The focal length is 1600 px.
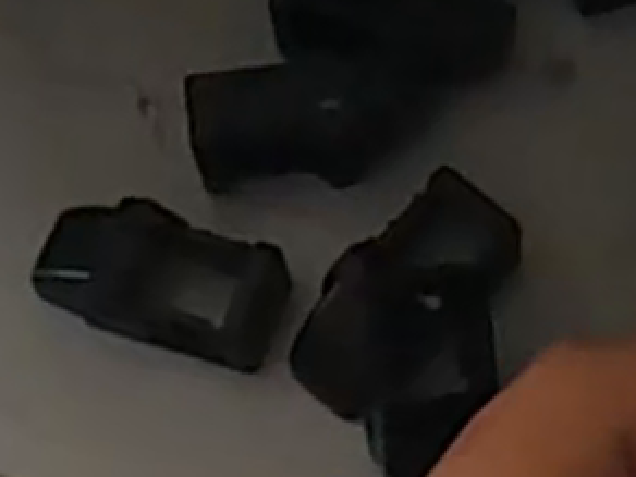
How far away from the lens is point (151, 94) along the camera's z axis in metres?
0.35

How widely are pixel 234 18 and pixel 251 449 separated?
0.10 m

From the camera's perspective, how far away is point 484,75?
0.34 metres

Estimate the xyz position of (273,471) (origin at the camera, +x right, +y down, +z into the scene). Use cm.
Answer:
(-0.8, 4.4, 30.9)

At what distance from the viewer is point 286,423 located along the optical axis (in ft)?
1.02

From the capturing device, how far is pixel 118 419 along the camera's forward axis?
0.32m

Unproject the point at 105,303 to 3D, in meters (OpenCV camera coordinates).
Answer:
(-0.041, 0.012, 0.313)

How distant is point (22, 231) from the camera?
0.33 m

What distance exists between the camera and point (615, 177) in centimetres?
33.3

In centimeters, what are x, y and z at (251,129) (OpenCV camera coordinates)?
(-1.3, -2.2, 32.7)

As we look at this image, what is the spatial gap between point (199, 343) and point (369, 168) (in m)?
0.05

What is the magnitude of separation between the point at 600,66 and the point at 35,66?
122 mm

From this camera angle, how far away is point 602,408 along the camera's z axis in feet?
0.78

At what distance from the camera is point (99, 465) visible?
0.31 meters

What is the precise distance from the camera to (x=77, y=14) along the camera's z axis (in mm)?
357
